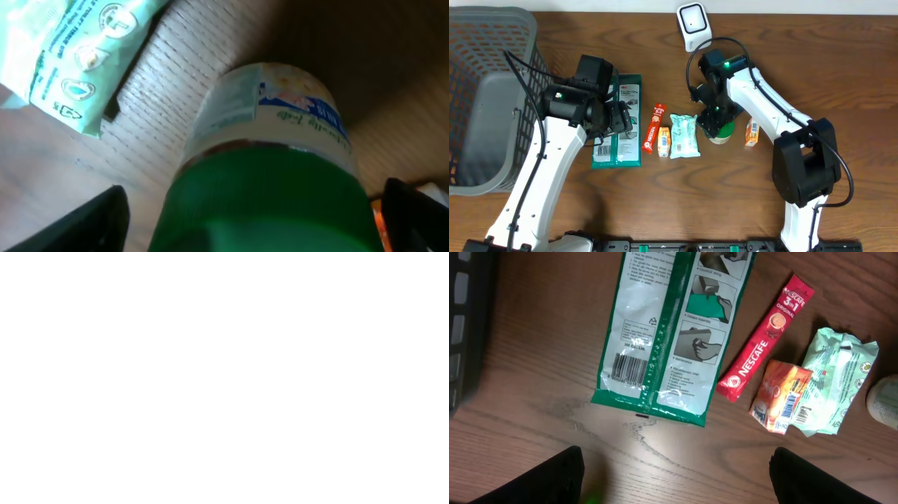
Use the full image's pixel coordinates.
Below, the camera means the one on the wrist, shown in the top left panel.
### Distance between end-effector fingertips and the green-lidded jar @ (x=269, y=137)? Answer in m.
About 0.029 m.

